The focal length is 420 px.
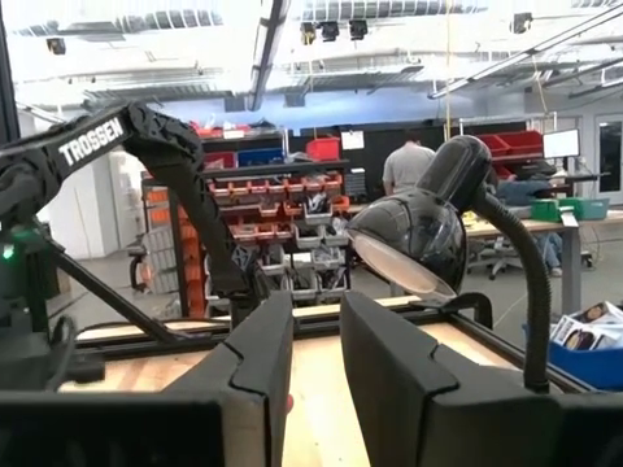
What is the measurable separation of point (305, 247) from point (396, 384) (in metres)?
2.163

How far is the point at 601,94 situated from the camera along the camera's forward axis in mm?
5158

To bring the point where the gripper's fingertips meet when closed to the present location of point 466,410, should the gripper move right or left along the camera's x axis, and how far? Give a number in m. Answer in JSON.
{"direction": "right", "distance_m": 0.017}

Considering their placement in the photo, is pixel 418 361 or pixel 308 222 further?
pixel 308 222

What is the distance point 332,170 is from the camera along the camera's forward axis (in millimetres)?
2282

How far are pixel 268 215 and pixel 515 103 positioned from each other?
4206mm

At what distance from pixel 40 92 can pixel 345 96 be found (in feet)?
11.229

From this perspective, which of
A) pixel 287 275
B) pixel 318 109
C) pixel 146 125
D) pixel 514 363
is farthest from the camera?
pixel 318 109

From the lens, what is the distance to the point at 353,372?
91 mm

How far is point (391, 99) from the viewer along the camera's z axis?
503.1 centimetres

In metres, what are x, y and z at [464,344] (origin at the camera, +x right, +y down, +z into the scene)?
(0.241, 0.177, 0.691)

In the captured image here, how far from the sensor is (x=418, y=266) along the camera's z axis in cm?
39.7

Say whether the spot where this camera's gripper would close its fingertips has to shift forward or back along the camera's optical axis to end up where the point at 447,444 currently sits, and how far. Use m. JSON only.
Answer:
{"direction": "back", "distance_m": 0.056}

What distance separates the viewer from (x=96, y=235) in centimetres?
462.3

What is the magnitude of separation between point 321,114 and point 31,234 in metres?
4.817

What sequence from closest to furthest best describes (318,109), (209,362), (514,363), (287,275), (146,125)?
(209,362) < (146,125) < (514,363) < (287,275) < (318,109)

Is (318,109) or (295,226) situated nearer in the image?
(295,226)

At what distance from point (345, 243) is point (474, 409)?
86.85 inches

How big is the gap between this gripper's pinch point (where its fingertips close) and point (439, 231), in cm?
32.3

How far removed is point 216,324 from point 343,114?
4502 millimetres

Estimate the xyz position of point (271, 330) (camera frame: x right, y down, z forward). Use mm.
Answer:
(-8, 18, 80)

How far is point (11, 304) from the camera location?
0.314 metres

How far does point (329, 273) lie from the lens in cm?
230.3

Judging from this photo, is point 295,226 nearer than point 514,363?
No

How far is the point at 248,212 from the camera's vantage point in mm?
2237

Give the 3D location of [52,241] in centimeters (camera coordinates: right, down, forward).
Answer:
(-43.1, 1.4, 65.8)

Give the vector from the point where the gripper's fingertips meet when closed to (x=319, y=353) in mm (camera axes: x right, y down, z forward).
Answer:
(12, 180, 588)
